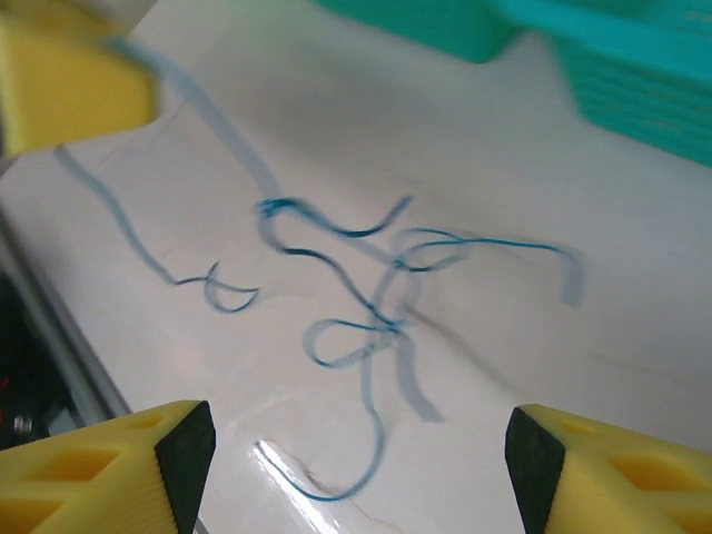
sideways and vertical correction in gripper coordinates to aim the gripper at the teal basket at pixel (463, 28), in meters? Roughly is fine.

The in-plane displacement from the gripper axis to the teal basket at pixel (463, 28) amounts to 0.07 meters right and 0.08 meters up.

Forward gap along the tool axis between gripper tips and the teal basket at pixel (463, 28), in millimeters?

Approximately 247 millimeters.

